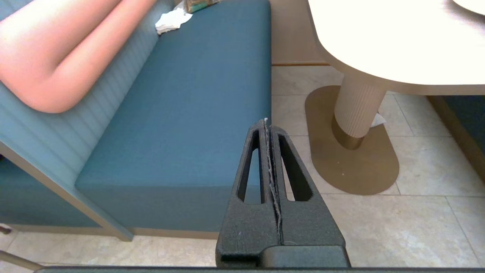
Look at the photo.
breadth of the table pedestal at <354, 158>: 38 centimeters
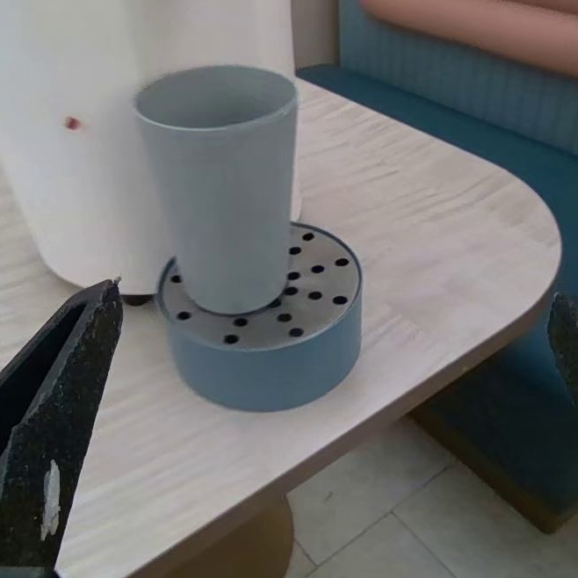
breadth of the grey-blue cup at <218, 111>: 6 centimeters
